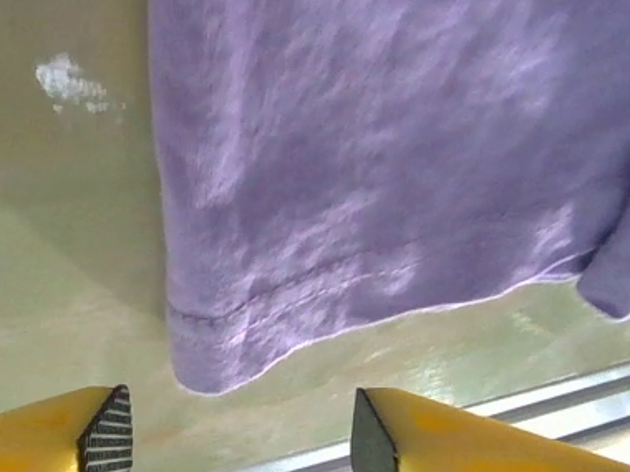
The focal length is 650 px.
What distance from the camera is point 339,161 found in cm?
13.4

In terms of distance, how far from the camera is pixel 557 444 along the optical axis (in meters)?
0.079

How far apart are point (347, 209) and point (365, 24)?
1.67 inches

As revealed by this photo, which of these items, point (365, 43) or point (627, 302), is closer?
point (365, 43)

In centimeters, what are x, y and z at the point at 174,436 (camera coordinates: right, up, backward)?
(-3.7, -5.2, -17.1)

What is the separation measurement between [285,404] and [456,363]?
5.6cm

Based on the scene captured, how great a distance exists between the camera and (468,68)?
0.437 feet

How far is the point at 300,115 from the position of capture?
123mm

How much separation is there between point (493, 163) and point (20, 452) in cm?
11.7

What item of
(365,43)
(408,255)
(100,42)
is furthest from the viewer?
(408,255)

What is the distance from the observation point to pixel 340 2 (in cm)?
11.1

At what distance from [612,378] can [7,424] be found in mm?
234

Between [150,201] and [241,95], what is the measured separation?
2.7 centimetres

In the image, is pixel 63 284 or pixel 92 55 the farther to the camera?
pixel 63 284

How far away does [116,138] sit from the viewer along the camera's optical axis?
4.31 inches

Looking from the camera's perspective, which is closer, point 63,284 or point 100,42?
point 100,42

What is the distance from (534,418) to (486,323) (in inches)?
2.89

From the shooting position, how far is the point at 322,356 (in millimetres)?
175

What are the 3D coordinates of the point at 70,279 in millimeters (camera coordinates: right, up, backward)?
(-48, -9, -125)

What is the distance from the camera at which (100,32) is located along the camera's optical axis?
97mm

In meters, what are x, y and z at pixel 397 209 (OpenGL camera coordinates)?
(0.018, 0.006, -0.150)

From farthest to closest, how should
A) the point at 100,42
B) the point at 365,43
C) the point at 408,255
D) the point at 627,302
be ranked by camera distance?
1. the point at 627,302
2. the point at 408,255
3. the point at 365,43
4. the point at 100,42

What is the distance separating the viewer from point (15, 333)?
0.419 feet
